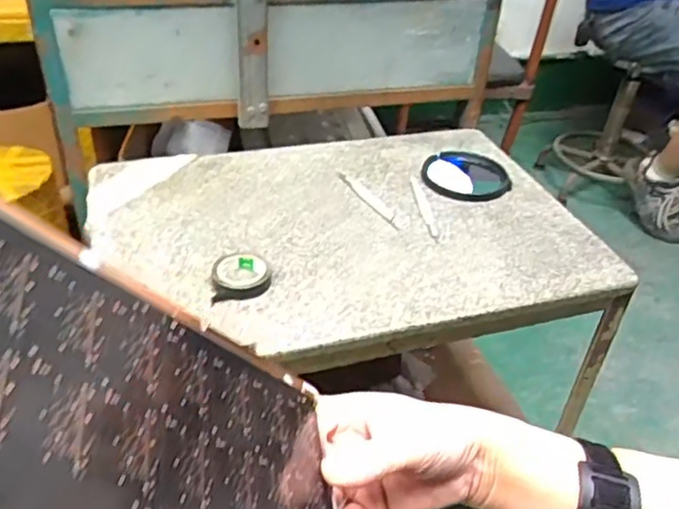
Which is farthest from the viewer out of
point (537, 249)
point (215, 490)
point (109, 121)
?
point (109, 121)

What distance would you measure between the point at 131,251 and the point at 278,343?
0.714ft

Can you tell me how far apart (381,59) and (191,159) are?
32.3 cm

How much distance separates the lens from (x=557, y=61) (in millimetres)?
2507

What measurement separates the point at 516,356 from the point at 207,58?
83.6 cm

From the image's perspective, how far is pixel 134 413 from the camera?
0.22 meters

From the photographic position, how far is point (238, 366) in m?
0.30

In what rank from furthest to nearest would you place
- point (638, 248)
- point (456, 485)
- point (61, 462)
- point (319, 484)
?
point (638, 248), point (456, 485), point (319, 484), point (61, 462)

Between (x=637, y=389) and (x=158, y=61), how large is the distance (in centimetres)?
110.7

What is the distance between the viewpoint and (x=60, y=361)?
207 mm

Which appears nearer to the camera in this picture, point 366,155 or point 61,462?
point 61,462

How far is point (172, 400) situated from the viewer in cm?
24.5

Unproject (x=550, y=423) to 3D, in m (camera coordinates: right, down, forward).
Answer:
(0.421, 0.337, 1.252)

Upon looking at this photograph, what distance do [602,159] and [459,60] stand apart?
3.833 feet

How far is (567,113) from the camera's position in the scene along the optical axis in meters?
2.59

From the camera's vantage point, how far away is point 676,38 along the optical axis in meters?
1.63

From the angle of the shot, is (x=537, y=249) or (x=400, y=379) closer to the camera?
(x=537, y=249)

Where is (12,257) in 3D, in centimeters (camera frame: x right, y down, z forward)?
(-10.8, 0.1, 20.7)

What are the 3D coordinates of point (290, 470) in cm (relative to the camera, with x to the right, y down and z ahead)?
(-2.3, 10.2, 29.6)

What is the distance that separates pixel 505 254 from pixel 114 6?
56.6 centimetres

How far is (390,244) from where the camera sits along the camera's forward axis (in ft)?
2.48

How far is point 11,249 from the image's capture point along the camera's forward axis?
0.682ft

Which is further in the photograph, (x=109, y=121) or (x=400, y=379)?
(x=400, y=379)
